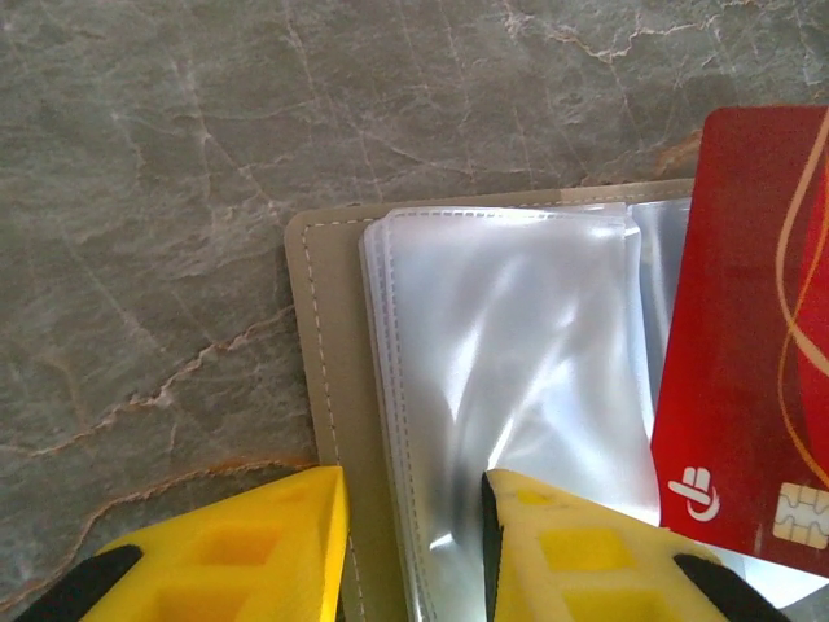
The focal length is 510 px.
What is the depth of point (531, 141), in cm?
11.5
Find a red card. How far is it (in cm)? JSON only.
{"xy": [741, 437], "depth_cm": 9.6}
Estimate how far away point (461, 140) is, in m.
0.109
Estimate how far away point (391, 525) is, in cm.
9.6
